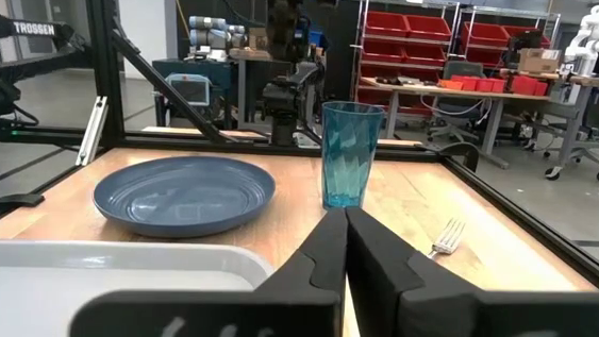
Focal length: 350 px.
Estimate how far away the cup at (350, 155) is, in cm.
49.4
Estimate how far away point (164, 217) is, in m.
0.456
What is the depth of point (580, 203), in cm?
254.3
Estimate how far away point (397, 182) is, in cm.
64.4
